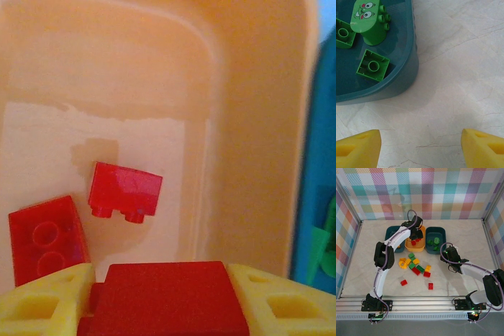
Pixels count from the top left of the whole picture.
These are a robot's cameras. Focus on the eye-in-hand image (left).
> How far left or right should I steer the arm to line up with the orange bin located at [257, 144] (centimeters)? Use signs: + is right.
+4.7
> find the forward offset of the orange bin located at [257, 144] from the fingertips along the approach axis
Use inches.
2.4
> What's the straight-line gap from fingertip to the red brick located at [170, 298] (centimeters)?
2.0
